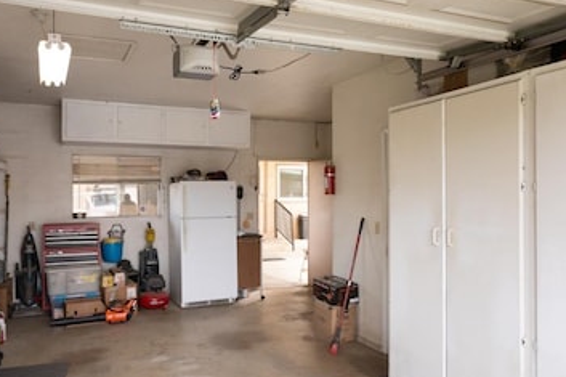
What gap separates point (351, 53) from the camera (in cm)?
436

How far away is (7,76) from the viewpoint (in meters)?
5.25

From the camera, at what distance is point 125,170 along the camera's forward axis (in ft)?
23.8

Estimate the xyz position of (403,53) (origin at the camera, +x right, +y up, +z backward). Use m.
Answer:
(0.87, 0.97, -3.70)

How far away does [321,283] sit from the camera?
533cm

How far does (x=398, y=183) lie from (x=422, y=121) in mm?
490

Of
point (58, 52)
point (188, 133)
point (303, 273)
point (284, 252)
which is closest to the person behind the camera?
point (58, 52)

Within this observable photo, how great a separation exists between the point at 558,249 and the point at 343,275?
3.01 meters

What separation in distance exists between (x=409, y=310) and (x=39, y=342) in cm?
390

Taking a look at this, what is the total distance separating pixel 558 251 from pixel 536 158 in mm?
506

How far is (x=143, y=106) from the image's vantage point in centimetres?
679

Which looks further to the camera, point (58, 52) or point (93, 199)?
point (93, 199)

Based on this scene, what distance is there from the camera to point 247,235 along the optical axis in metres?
7.39

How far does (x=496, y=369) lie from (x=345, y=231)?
2665mm

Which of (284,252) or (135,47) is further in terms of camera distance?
(284,252)

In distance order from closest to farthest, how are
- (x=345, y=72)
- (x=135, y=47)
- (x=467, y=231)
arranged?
(x=467, y=231), (x=135, y=47), (x=345, y=72)

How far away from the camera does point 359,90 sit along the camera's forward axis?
5174 millimetres

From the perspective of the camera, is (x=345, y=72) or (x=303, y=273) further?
(x=303, y=273)

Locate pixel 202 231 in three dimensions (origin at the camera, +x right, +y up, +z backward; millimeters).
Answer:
(-1095, -606, -6780)

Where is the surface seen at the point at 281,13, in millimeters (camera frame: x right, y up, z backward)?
(-7, 900, -2669)

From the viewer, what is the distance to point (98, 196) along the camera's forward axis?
7.11 m

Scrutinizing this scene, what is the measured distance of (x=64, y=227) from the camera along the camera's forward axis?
6538mm

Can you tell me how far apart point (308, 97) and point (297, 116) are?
1.54 meters
